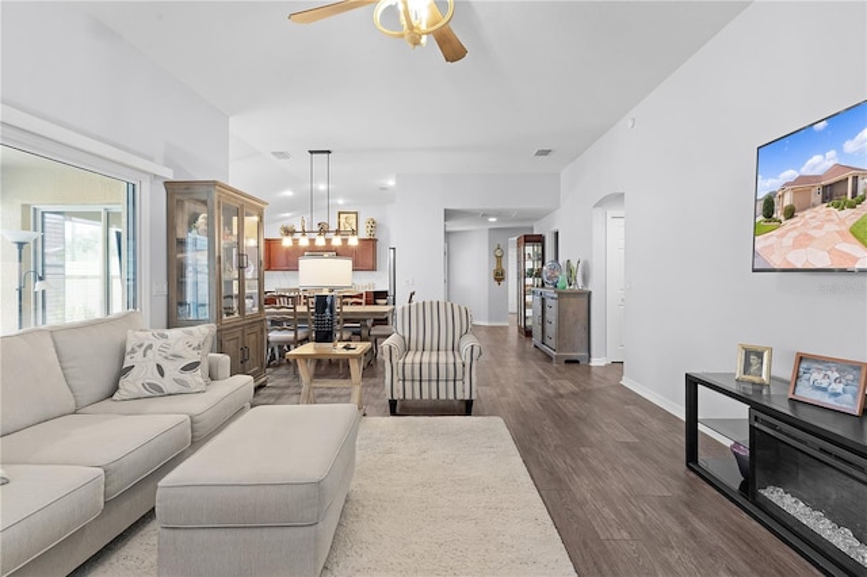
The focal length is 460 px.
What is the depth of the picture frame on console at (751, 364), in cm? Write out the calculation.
Opposite edges: (753, 345), (754, 383)
Actual span ≈ 20.8 cm
Apparent span = sqrt((754 - 753)^2 + (383 - 345)^2) = 38 px
Distance = focal length * actual span / apparent span = 460 * 20.8 / 38 = 251.8 cm
